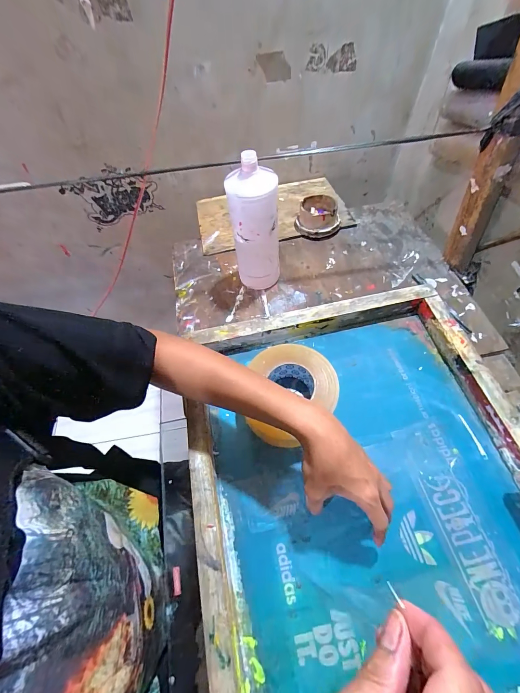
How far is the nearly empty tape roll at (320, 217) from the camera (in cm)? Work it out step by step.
Edge pixels: (294, 220), (340, 220)
Physical span ≈ 10.2 cm
Span in the image = 340 − 294 = 46 px
Focal length ≈ 300 px
Distance = focal length × physical span ÷ span in the image = 300 × 10.2 ÷ 46 = 66.5 cm
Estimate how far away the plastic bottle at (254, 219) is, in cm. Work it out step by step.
Edge pixels: (251, 149), (252, 289)
Physical span ≈ 24.3 cm
Span in the image = √((252 − 251)² + (289 − 149)²) = 140 px
Distance = focal length × physical span ÷ span in the image = 300 × 24.3 ÷ 140 = 52.1 cm
